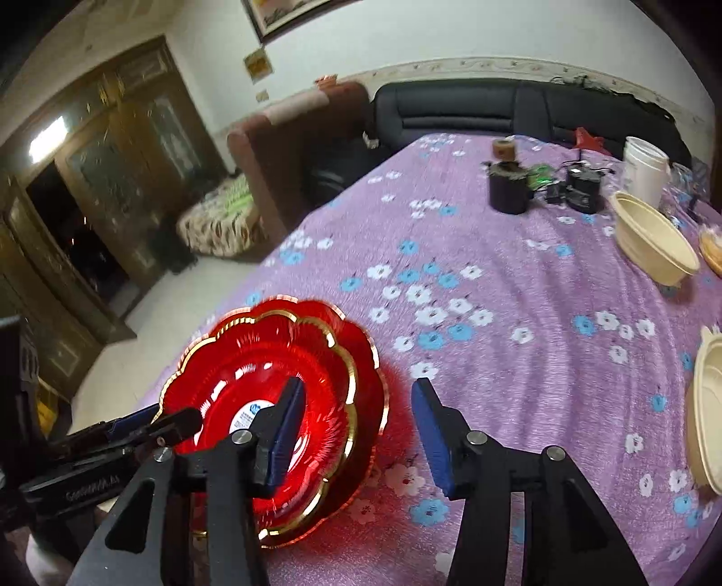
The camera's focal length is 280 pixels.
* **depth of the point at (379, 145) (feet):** 4.5
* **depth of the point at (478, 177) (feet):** 1.3
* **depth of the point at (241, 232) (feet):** 5.2
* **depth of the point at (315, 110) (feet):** 3.9
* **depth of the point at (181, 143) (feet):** 7.2
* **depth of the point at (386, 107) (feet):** 4.1
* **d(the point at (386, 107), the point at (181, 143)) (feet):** 7.9
